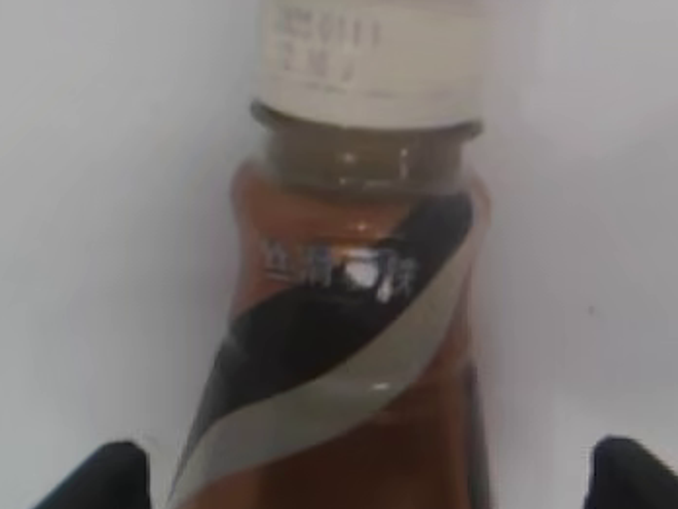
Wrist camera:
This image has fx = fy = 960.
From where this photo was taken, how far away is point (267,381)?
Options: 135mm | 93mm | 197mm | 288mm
135mm
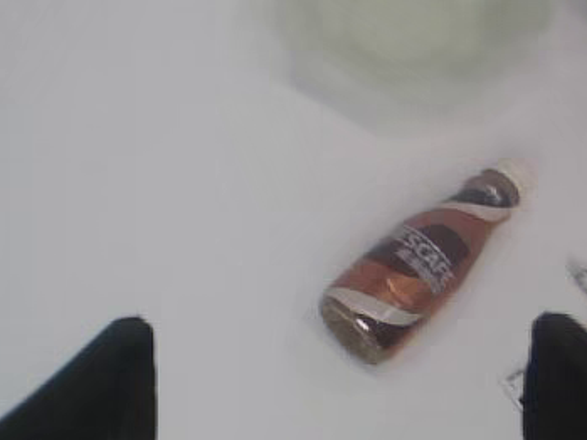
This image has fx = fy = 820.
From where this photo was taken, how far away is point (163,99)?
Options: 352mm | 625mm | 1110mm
625mm
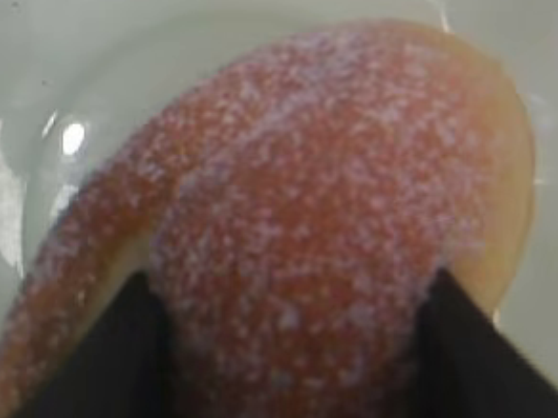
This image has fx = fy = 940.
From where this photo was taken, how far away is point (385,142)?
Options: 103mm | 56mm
103mm
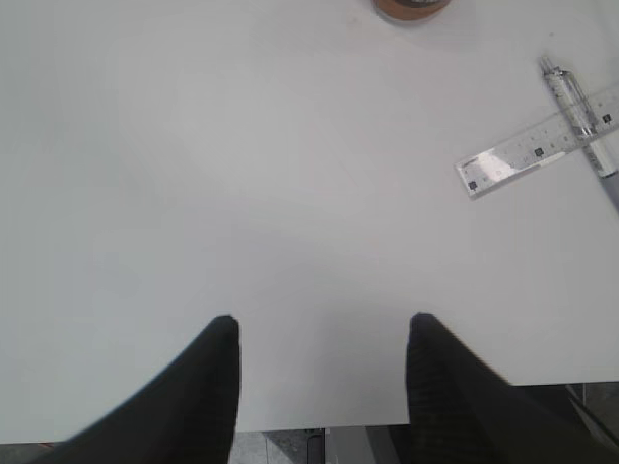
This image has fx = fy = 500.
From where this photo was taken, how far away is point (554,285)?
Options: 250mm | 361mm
361mm
